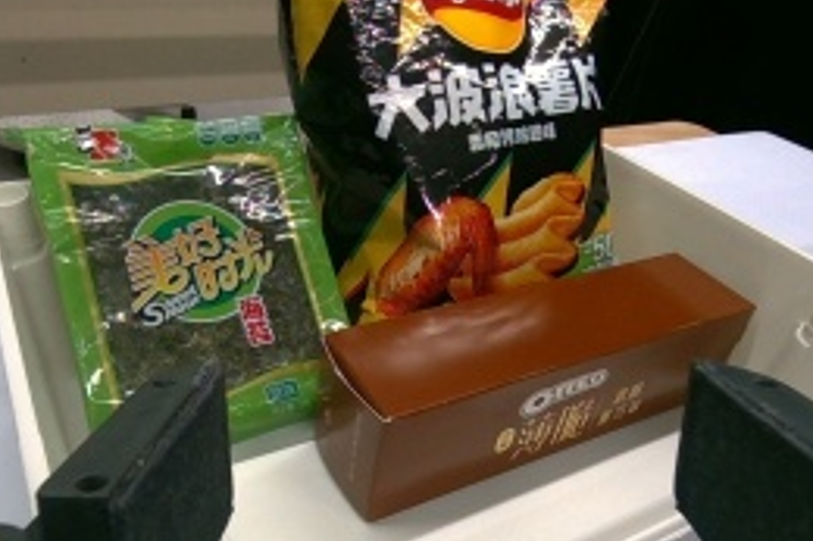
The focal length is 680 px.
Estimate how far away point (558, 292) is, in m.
0.277
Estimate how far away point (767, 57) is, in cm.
129.1
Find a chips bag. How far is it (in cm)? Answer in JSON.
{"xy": [442, 76], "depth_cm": 25.5}
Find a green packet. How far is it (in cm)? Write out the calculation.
Position in the image: (179, 217)
Edges: (63, 302), (324, 239)
Size in the image = √((324 - 63)² + (302 - 239)²) = 268 px
True size ≈ 10.3 cm
Distance from the camera = focal length × true size / size in the image = 680 × 10.3 / 268 = 26.1 cm
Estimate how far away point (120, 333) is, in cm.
24.6
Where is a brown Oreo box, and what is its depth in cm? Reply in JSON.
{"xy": [479, 383], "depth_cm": 23.1}
